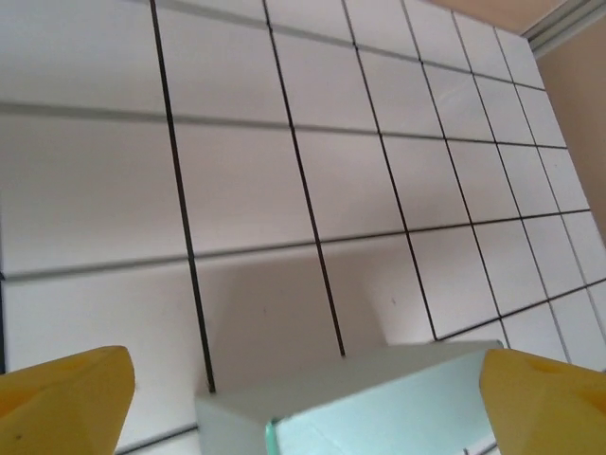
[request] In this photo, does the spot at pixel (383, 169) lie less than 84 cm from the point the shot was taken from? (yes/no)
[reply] Yes.
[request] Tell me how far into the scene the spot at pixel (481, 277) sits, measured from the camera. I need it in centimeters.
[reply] 38.3
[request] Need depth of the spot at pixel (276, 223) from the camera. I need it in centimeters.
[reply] 28.3
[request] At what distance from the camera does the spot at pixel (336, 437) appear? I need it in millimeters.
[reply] 149
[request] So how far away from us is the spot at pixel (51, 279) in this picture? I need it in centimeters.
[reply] 20.3
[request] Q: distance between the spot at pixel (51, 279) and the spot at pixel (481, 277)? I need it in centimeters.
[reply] 37.0
